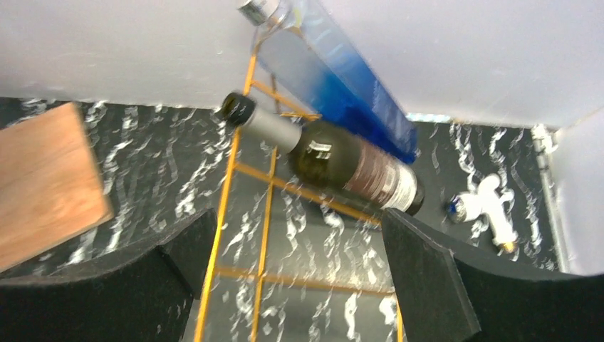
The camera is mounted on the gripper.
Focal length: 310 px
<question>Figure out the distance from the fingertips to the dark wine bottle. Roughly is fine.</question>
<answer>6 in</answer>
